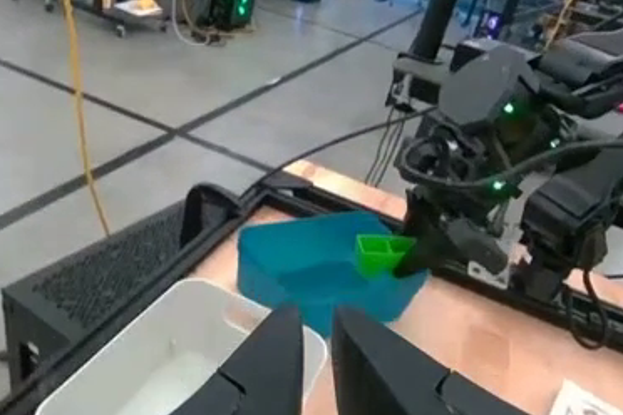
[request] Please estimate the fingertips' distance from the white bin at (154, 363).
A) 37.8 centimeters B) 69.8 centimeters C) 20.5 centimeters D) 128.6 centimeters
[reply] A)
